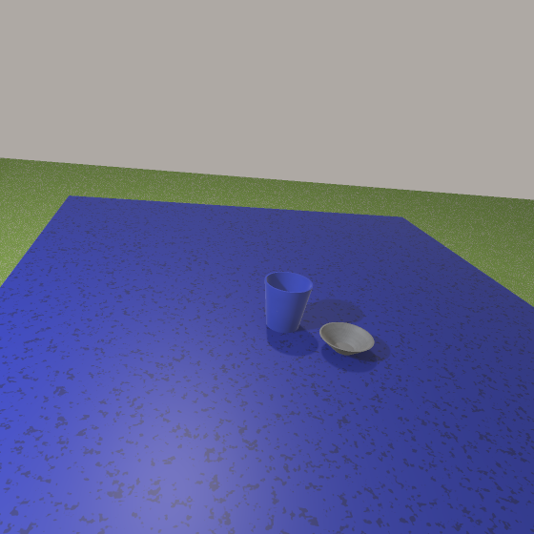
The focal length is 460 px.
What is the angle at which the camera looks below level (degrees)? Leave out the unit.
23
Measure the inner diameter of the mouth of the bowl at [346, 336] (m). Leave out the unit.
0.087
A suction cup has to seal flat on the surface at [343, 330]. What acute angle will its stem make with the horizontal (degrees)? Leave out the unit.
48
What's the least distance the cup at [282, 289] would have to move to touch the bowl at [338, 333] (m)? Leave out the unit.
0.041
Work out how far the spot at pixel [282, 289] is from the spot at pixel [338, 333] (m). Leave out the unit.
0.130
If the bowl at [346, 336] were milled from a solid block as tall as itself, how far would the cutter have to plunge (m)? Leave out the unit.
0.024
